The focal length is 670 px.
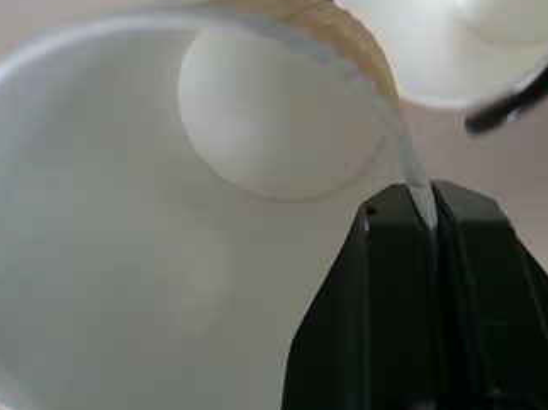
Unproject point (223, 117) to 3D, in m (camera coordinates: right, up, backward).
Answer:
(-0.013, 0.022, -0.171)

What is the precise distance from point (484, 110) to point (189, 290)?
0.091m

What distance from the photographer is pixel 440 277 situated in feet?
0.246

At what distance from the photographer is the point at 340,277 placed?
7.4 cm

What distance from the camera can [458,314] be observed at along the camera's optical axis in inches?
2.65

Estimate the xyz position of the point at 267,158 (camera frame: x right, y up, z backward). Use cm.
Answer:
(-0.1, 1.2, -17.3)

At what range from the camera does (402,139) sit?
0.085 m

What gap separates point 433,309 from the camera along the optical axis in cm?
6.8

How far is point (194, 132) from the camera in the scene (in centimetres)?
17.3

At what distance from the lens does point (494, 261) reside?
0.071 metres

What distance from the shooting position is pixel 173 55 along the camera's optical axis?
6.31 inches

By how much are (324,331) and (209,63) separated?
0.110m

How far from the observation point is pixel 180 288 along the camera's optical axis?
14.3 cm

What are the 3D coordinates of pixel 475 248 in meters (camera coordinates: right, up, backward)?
(0.022, -0.005, -0.073)
